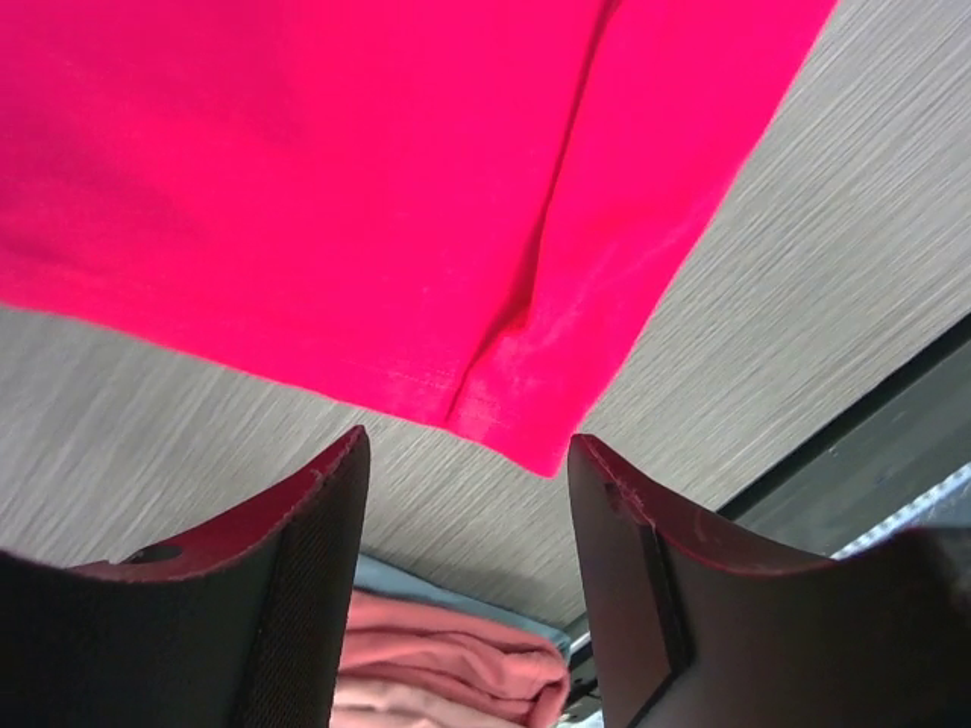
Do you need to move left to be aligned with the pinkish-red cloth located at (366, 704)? Yep
